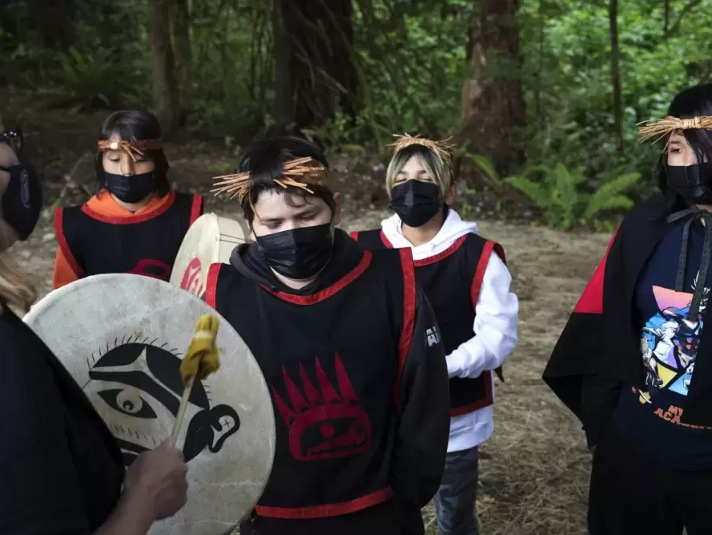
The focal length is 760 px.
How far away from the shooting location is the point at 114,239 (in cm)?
355

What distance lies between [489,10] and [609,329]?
812 cm

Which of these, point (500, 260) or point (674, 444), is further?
point (500, 260)

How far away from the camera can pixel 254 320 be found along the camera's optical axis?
2176mm

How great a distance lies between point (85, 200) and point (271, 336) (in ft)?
27.6

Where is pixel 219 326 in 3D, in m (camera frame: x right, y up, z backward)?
(-0.35, -0.15, -1.95)

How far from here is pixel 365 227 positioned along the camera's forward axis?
922 cm

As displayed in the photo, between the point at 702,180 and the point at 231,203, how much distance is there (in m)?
8.20

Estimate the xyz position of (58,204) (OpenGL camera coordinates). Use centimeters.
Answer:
(-377, 79, -961)

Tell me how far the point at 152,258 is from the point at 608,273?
6.74 ft

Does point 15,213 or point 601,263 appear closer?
point 15,213

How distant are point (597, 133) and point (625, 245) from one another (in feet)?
37.2

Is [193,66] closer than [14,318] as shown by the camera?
No

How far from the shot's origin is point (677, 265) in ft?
7.82

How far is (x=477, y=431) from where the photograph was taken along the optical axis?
2.97 m

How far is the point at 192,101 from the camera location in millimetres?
13960

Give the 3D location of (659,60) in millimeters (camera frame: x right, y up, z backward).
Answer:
(6168, 4200, -15623)

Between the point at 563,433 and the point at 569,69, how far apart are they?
11.6 meters

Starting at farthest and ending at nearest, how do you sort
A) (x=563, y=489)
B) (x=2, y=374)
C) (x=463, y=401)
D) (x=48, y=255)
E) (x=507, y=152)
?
(x=507, y=152), (x=48, y=255), (x=563, y=489), (x=463, y=401), (x=2, y=374)

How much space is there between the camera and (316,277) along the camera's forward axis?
86.9 inches

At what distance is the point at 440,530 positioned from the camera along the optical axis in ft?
10.4

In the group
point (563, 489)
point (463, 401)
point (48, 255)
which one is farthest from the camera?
point (48, 255)

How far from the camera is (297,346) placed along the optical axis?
7.01ft
